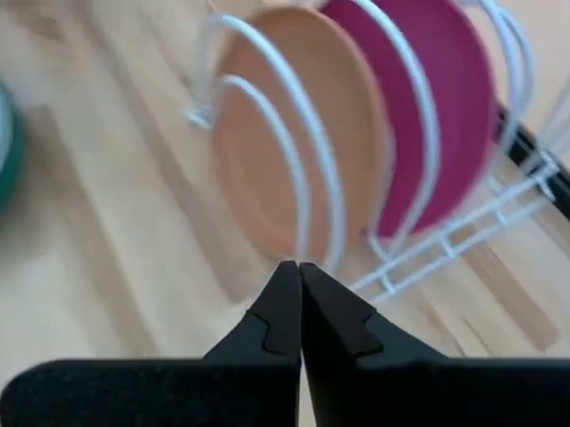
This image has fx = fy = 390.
Looking through the camera, the spot at <54, 236> is about 0.324 meters away.
The straight-line distance between the spot at <391, 280> and the spot at <113, 187> is 0.268 meters.
The spot at <70, 81> sits 0.398 meters from the camera.
The spot at <391, 280> sits 0.345 meters from the camera.
